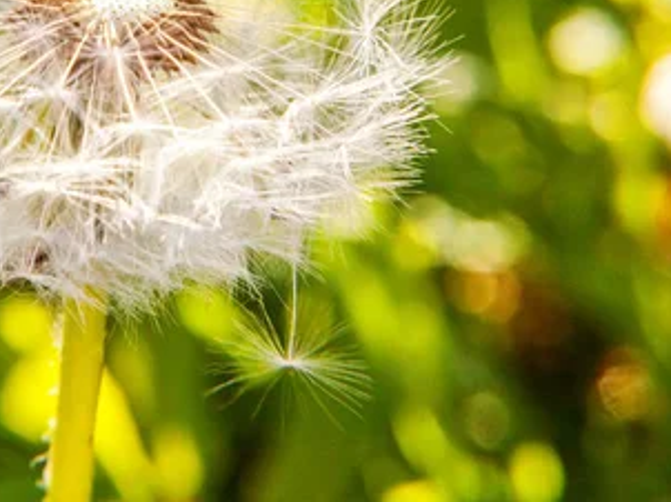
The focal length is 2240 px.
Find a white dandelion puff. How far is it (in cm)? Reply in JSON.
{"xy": [103, 49], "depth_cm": 14.9}
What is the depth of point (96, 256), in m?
0.140
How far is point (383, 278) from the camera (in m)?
0.221
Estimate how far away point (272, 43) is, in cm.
17.1
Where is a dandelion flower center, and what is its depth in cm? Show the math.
Pixel: (116, 18)
Edge pixels: (14, 14), (216, 23)
Apparent size = √((216 − 14)² + (23 − 14)²) = 202 px
Actual size ≈ 1.4 cm
Distance = focal length × actual size / apparent size = 2240 × 1.4 / 202 = 15.5 cm
